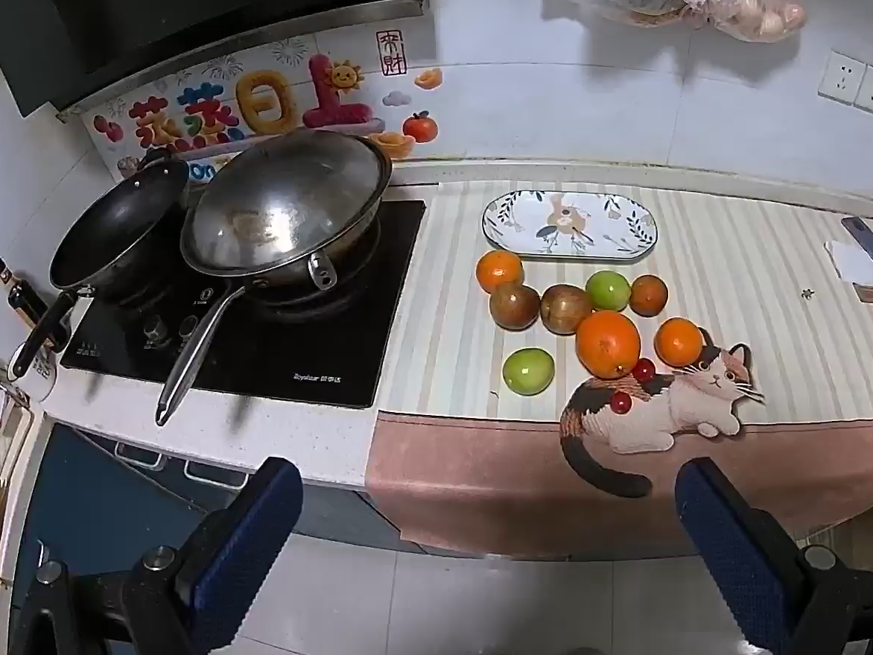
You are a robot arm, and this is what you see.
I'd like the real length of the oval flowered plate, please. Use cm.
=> 28.1 centimeters
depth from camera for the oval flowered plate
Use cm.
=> 71.5 centimeters
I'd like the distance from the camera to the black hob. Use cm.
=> 58.6 centimeters
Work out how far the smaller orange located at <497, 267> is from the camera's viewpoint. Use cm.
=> 60.9 centimeters
